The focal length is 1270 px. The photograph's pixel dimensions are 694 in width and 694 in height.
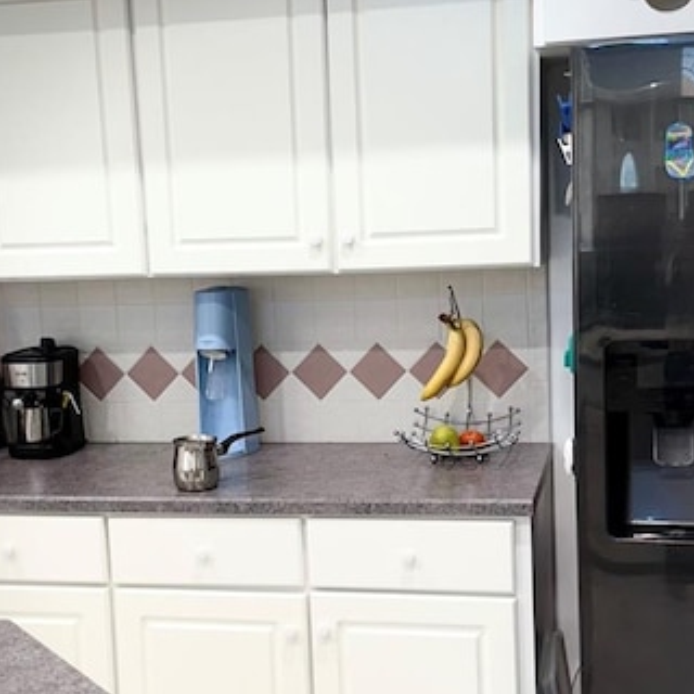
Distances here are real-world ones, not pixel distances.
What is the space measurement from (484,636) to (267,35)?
1.45 meters

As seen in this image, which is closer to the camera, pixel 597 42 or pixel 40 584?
pixel 597 42

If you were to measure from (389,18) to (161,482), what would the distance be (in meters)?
1.19

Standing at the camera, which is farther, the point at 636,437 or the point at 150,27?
the point at 150,27

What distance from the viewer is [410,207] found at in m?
2.94

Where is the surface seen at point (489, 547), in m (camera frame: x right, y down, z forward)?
(0.30, 0.43, 2.68)

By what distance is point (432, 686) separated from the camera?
275 cm

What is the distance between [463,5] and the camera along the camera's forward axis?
2858 mm

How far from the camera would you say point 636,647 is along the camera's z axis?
8.04ft

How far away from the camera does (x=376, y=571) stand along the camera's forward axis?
2750mm

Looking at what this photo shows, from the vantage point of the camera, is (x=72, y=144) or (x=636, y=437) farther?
(x=72, y=144)

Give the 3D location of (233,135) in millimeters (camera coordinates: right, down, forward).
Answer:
(-269, -497, 3008)

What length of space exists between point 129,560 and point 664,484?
1.20m

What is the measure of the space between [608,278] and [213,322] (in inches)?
44.5

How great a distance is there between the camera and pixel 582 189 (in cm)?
239

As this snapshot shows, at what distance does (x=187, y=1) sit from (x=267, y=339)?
882 mm

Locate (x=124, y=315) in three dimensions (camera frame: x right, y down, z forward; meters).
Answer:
(-0.60, -0.08, 3.44)

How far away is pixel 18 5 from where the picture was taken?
307 centimetres

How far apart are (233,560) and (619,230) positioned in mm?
1117

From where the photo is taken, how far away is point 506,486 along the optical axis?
2.78 metres

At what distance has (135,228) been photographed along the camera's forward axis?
309 centimetres
